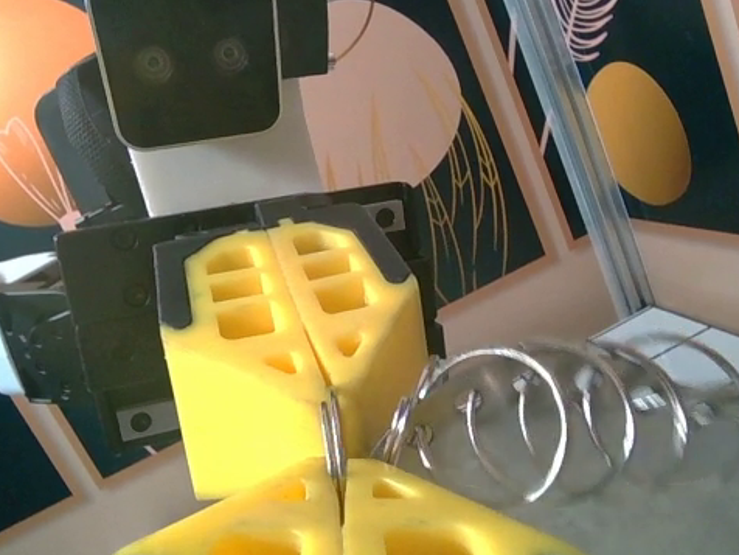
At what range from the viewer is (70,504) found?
764 millimetres

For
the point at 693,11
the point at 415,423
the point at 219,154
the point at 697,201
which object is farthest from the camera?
the point at 697,201

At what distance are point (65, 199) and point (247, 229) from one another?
2.110 feet

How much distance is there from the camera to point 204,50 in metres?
0.143

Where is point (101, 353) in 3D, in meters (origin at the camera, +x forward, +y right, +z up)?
(0.158, -0.071, -0.020)

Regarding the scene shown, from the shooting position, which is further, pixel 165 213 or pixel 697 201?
pixel 697 201

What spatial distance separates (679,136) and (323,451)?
0.688 meters

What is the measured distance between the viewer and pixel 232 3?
0.140 metres

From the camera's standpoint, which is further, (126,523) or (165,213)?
(126,523)

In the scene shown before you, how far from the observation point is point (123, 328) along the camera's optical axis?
0.158m

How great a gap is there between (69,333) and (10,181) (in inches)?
20.82

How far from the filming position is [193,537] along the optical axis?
2.67 inches

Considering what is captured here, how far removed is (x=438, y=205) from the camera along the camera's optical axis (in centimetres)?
80.7

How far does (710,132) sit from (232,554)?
68.5 cm

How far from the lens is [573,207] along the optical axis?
2.782ft

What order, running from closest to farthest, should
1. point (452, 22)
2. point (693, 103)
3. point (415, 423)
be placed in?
point (415, 423) → point (693, 103) → point (452, 22)

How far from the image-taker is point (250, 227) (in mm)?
145

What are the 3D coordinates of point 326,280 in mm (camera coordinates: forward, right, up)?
(123, -9, -1)

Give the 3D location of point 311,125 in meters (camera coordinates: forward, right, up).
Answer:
(0.749, -0.072, 0.187)

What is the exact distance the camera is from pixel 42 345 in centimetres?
25.8

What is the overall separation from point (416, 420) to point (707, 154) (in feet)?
2.117
